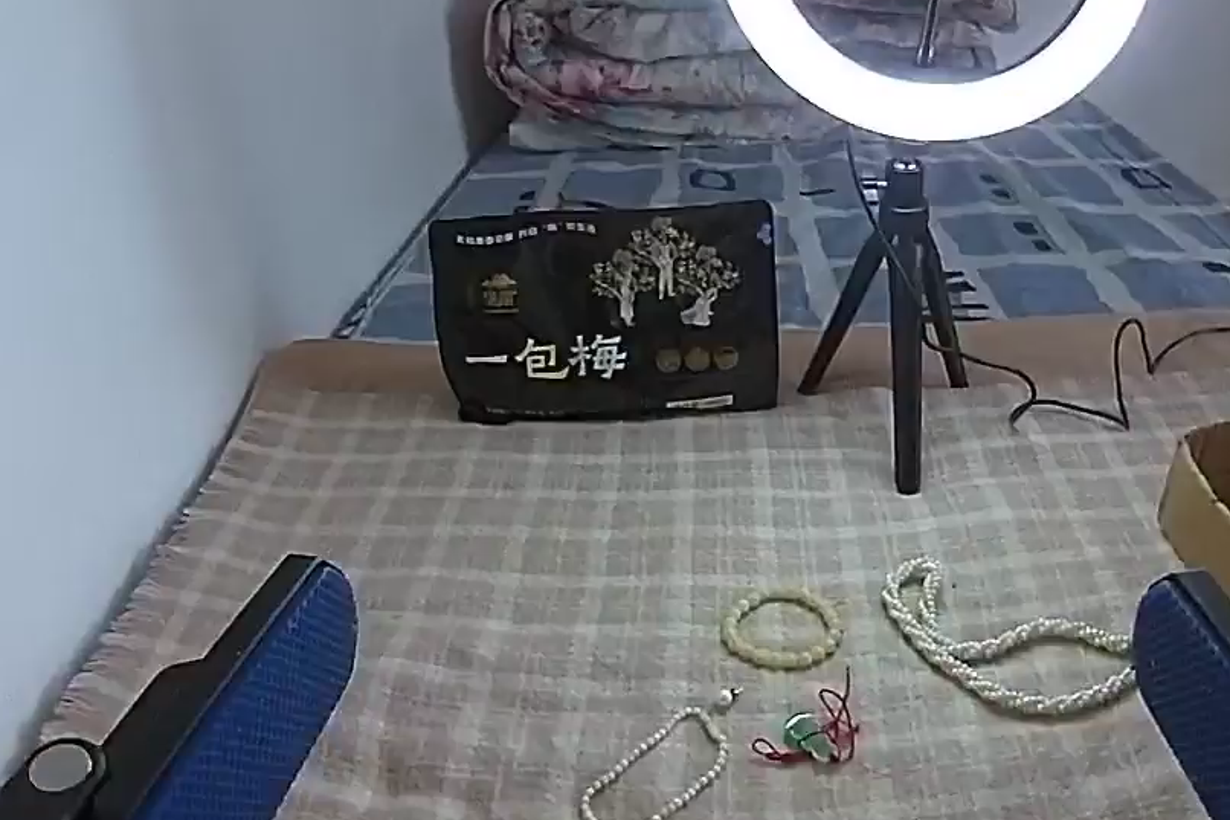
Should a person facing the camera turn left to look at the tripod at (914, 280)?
yes

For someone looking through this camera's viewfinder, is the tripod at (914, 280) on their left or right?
right

